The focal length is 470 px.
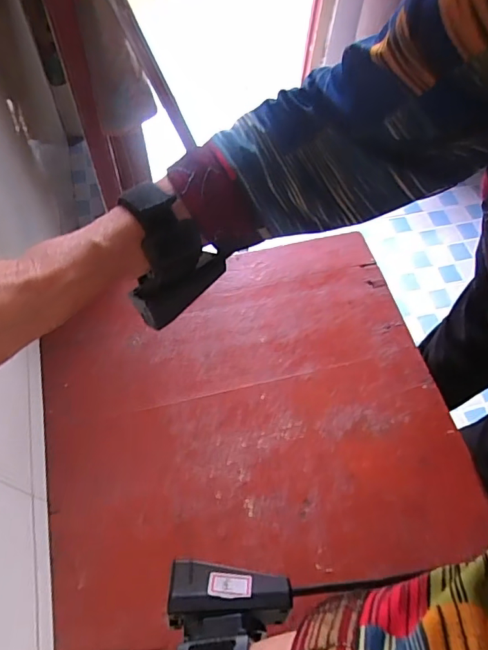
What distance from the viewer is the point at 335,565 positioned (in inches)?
26.13

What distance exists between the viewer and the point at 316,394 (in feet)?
2.530

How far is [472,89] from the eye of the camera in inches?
9.20

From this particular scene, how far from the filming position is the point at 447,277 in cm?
146.3

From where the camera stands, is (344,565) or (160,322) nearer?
(160,322)

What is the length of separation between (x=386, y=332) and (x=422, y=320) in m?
0.634

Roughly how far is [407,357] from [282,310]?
225 millimetres

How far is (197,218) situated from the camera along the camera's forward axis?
28.9cm

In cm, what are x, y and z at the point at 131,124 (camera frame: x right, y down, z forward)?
(-19.9, -35.8, 80.9)

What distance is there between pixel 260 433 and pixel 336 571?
0.206m

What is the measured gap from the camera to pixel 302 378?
30.77 inches

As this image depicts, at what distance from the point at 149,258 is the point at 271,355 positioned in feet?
1.709

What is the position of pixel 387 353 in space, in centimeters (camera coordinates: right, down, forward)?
(24.4, 4.8, 80.8)

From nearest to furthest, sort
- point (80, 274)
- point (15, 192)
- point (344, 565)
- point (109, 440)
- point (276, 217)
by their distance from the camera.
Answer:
point (80, 274)
point (276, 217)
point (344, 565)
point (109, 440)
point (15, 192)

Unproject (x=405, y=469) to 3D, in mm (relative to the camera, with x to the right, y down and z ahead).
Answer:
(241, 213, 725)

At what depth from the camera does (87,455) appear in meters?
0.718

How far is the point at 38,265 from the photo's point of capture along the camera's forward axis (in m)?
0.272

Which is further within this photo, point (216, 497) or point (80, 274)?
point (216, 497)

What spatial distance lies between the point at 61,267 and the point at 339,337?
616 mm

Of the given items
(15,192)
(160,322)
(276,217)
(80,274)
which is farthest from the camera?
(15,192)

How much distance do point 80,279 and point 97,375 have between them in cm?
52.0

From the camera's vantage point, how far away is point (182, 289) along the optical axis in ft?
1.125

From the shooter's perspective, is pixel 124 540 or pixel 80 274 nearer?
pixel 80 274
